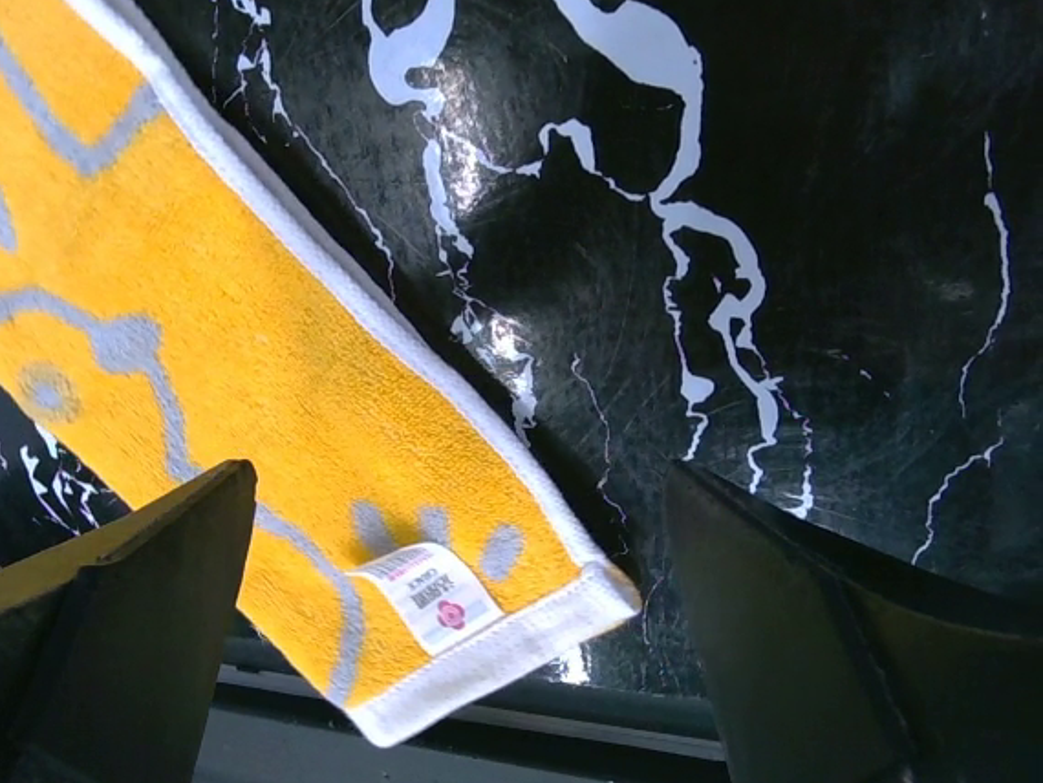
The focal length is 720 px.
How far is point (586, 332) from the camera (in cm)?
15.9
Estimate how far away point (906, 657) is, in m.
0.069
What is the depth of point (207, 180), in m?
0.160
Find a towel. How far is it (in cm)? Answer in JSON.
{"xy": [94, 233], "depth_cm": 18.0}
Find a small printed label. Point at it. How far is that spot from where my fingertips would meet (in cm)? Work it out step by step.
Where the fingertips would meet: pixel (456, 480), depth ≈ 14.9 cm
Small printed label: pixel (434, 593), depth ≈ 20.4 cm
Forward = object depth − fingertip depth = 20.4 − 14.9 = 5.5 cm
Right of the fingertips ≈ -0.7 cm
Down from the fingertips ≈ 4.0 cm
Total distance = √(forward² + right² + down²) = √(5.5² + (-0.7)² + 4.0²) = 6.8 cm
